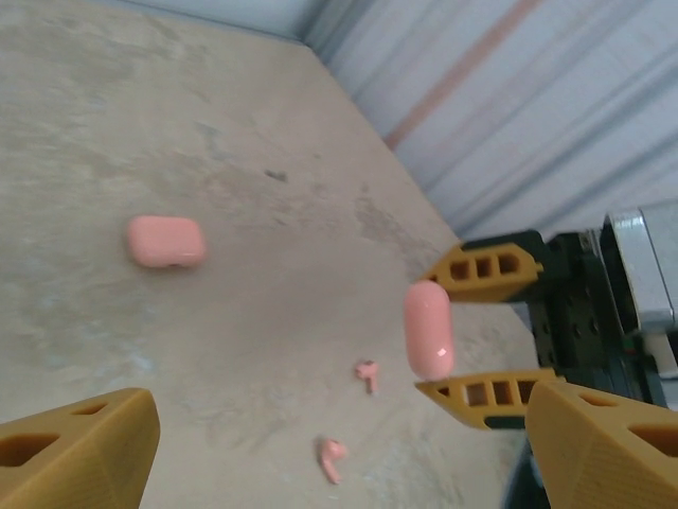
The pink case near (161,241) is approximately 5.8 centimetres in width.
